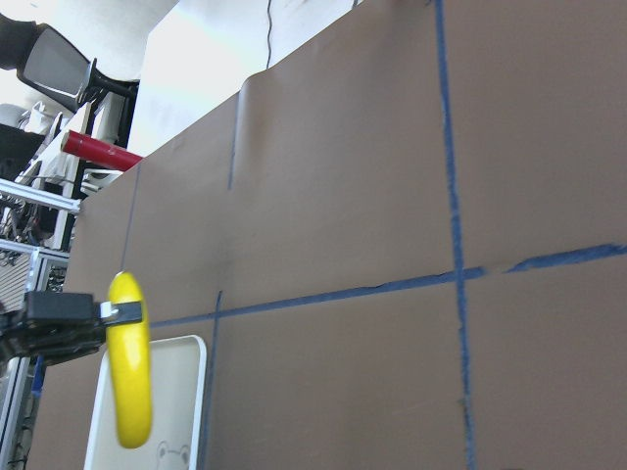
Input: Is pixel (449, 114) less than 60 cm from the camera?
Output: yes
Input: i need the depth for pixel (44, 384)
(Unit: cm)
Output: The depth is 97 cm.
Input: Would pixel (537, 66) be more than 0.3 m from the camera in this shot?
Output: yes
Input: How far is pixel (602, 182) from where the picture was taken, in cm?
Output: Estimated at 34 cm.
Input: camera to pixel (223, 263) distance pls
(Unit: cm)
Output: Pixel (223, 263) sits about 64 cm away.
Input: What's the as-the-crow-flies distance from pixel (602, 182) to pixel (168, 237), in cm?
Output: roughly 64 cm
